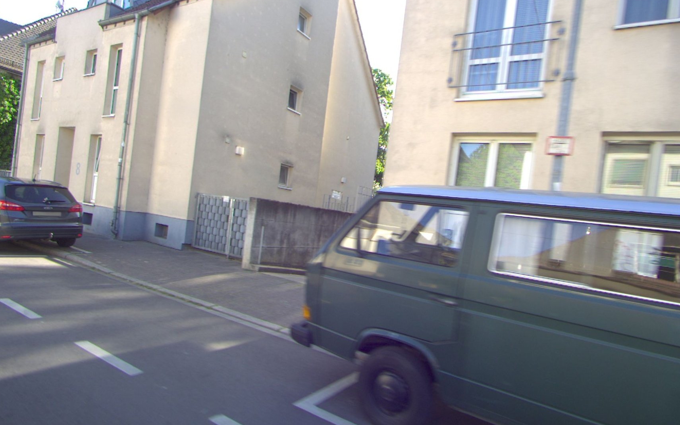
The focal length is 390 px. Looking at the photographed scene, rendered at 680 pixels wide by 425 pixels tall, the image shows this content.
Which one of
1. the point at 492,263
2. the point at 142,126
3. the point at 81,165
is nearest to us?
the point at 492,263

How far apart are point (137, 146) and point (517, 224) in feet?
38.6

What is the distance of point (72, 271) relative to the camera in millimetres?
7379

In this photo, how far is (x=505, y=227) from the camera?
107 inches

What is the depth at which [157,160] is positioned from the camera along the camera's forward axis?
12028 millimetres

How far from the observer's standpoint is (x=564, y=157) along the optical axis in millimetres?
4209

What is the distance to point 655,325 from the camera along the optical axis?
2.02 meters

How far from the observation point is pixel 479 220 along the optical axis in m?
2.70

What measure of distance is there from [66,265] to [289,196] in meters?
7.81

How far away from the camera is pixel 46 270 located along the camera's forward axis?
7.15 metres

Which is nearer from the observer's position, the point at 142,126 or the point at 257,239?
the point at 257,239

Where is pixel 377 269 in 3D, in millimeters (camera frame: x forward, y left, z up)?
(3027, -291, -428)

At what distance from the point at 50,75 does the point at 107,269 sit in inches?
434

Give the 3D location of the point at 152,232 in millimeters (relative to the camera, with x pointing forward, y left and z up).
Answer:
(11941, 5635, -578)

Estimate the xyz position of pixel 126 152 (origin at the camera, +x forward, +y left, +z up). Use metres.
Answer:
(11.79, 6.27, 1.69)

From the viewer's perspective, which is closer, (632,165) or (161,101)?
(632,165)

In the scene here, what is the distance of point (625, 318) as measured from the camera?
2101 millimetres

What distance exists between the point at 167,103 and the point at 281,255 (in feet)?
19.4

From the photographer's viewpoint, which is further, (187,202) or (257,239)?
(187,202)

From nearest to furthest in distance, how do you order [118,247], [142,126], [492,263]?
[492,263] < [118,247] < [142,126]

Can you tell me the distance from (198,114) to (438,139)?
24.1 ft

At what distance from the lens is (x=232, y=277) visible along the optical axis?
8096 mm

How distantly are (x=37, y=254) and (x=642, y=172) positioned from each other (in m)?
11.3
